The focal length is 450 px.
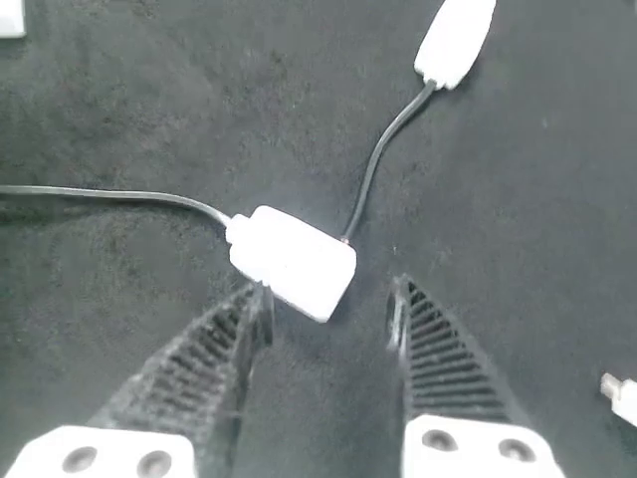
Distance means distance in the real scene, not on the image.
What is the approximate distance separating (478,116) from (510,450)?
0.217 metres

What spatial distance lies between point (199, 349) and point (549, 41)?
29.6 centimetres

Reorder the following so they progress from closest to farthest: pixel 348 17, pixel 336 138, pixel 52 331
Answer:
pixel 52 331, pixel 336 138, pixel 348 17

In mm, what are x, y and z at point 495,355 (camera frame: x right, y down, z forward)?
(85, 57, 213)

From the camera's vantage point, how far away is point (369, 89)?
24.9 cm

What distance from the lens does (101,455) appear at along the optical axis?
2.84 inches

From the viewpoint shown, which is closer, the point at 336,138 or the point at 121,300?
the point at 121,300

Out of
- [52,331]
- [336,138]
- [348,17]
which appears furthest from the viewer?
[348,17]

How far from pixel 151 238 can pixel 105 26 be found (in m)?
0.116

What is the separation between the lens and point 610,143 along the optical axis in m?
0.269

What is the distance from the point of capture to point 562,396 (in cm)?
21.2

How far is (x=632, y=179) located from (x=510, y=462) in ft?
0.837

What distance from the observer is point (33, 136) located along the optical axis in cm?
20.4

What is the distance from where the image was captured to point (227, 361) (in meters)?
0.099

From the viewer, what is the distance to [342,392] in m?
0.194

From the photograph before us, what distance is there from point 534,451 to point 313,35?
23.5 centimetres

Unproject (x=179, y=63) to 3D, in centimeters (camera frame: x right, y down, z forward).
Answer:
(-6.8, -8.6, 23.1)

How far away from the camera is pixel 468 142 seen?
9.82 inches

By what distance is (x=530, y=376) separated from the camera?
0.697 ft

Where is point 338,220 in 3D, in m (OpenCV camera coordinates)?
(0.013, -0.006, 0.219)

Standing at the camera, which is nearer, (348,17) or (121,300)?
(121,300)

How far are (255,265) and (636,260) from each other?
20.8 centimetres

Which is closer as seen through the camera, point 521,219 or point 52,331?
point 52,331
